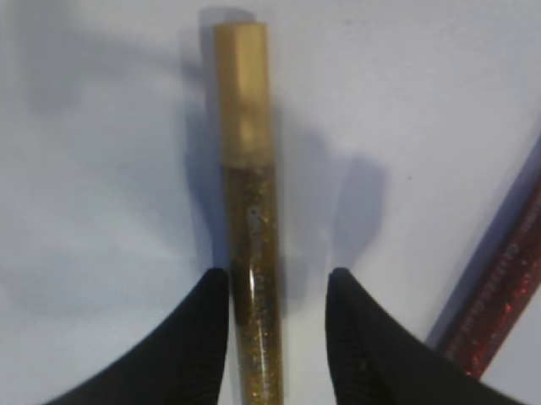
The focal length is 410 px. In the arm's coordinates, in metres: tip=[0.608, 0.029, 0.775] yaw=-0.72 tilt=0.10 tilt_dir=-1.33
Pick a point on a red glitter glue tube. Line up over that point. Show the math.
Red glitter glue tube: at (504, 288)
Spot straight below the gripper: (278, 297)
Offset right in the image ≈ 0.068 m
Offset up in the image ≈ 0.000 m
Image right, in the arm's axes = (cos(yaw), sin(yaw)) = (cos(-0.72), sin(-0.72)) = (0.752, -0.659)
Image up, in the arm's axes = (-sin(yaw), cos(yaw)) = (0.659, 0.752)
Move = offset right × image right + offset up × image up = 0.068 × (0.752, -0.659) + 0.000 × (0.659, 0.752) = (0.051, -0.045) m
New position = tip + move = (0.608, 0.029) + (0.051, -0.045) = (0.659, -0.016) m
Distance to move = √(0.051² + (-0.045)²) = 0.068 m
Lined up before moving (within 0.02 m)? 0.068 ≥ 0.02, so no
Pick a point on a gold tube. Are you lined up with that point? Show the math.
Gold tube: at (241, 42)
Spot straight below the gripper: (278, 297)
Offset right in the image ≈ -0.010 m
Offset up in the image ≈ 0.070 m
Image right, in the arm's axes = (cos(yaw), sin(yaw)) = (cos(-0.72), sin(-0.72)) = (0.752, -0.659)
Image up, in the arm's axes = (-sin(yaw), cos(yaw)) = (0.659, 0.752)
Move = offset right × image right + offset up × image up = -0.010 × (0.752, -0.659) + 0.070 × (0.659, 0.752) = (0.039, 0.059) m
New position = tip + move = (0.608, 0.029) + (0.039, 0.059) = (0.647, 0.088) m
Distance to move = √(0.039² + 0.059²) = 0.071 m
Lined up (within 0.02 m)? 0.071 ≥ 0.02, so no
